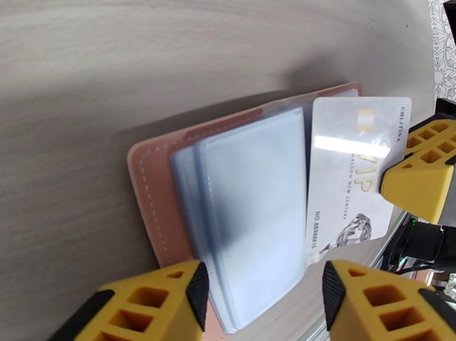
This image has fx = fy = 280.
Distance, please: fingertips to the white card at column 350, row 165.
68 millimetres
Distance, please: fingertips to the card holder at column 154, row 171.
52 millimetres
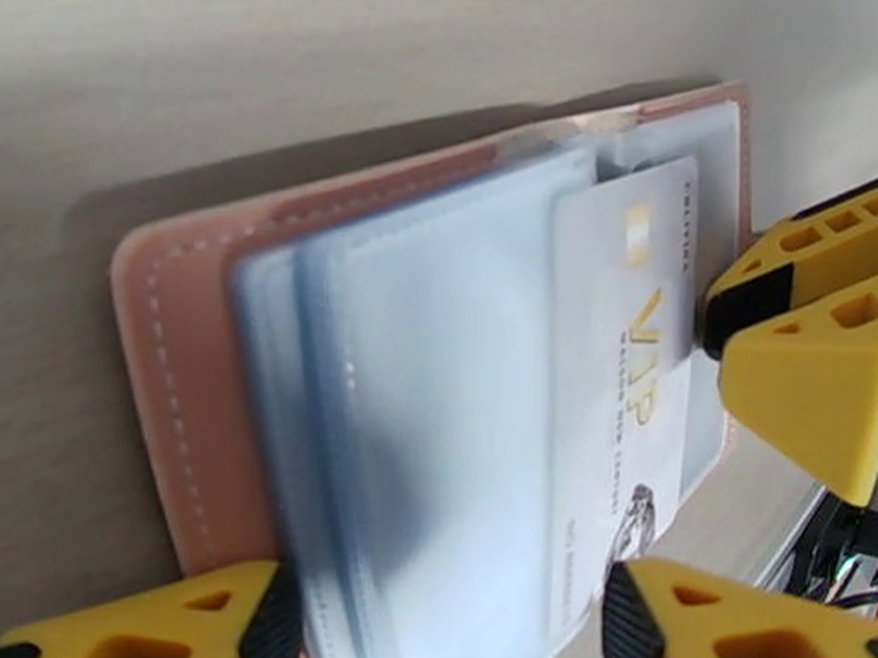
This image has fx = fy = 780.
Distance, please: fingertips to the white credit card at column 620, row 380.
60 millimetres
